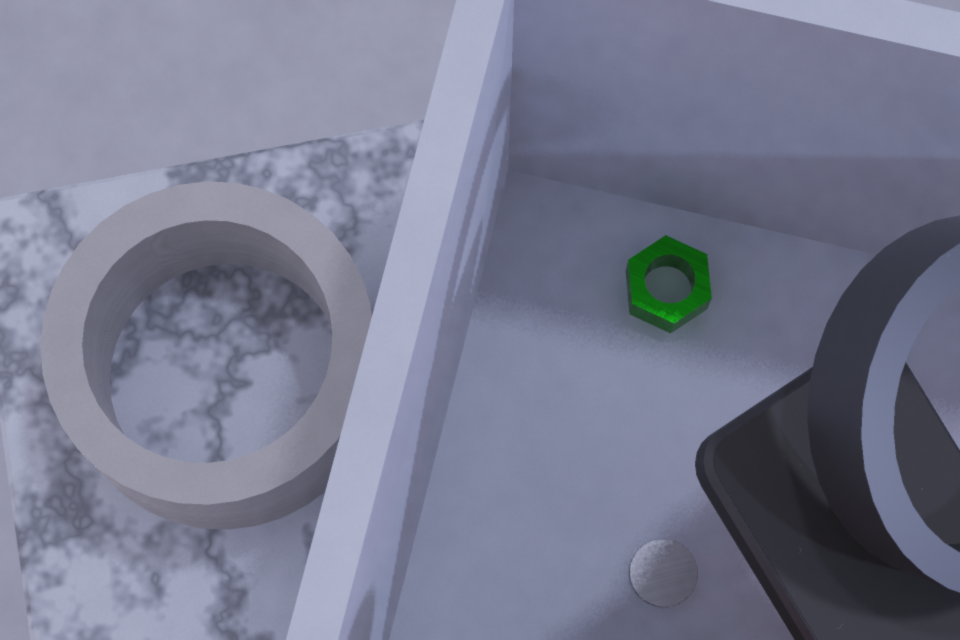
In this picture, how far from the camera is the nut at [680, 261]? Use a full sentence.
Along the camera's viewing axis, the nut at [680, 261] is 66.9 cm out.
In this picture, how far from the camera is the coin at [663, 573]? Use a full sentence.
Along the camera's viewing axis, the coin at [663, 573] is 65.1 cm out.
In this picture, how far from the camera is pixel [403, 51]? Use a full sentence.
Along the camera's viewing axis, pixel [403, 51] is 157.5 cm out.
In this picture, how far from the camera is pixel [783, 596]? Use a full sentence.
Along the camera's viewing axis, pixel [783, 596] is 51.4 cm out.
In this picture, how far from the camera is pixel [342, 413]? Use a full sentence.
Along the camera's viewing axis, pixel [342, 413] is 62.0 cm out.
In this picture, how far from the camera is pixel [854, 529]? Use a full sentence.
Along the camera's viewing axis, pixel [854, 529] is 51.2 cm out.
Distance, the coin at [663, 573] to pixel [64, 346]? Use a full sentence.
Taking depth into account, the coin at [663, 573] and pixel [64, 346] are 19.9 cm apart.
I need the actual distance from the nut at [680, 261] to pixel [854, 529], not the on-screen one. Use a full sentence.
The Euclidean distance from the nut at [680, 261] to pixel [854, 529] measures 17.5 cm.
